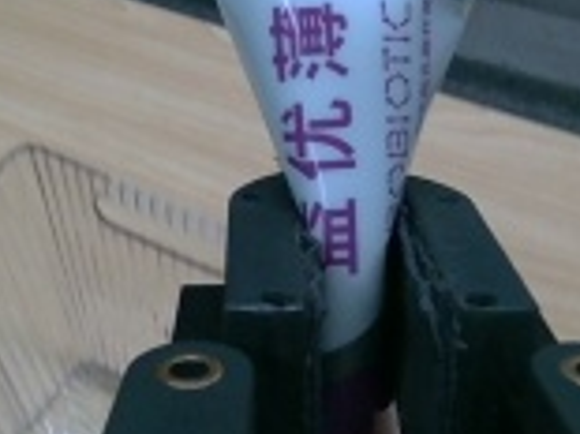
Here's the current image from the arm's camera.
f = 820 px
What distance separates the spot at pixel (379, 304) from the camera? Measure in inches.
roughly 3.6 in

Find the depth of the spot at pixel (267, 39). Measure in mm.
roughly 82 mm

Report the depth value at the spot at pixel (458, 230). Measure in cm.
roughly 9.0 cm

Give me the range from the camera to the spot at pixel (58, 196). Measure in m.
roughly 0.275 m

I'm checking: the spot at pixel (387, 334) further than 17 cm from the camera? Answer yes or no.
no

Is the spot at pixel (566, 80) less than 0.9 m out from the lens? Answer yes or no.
no

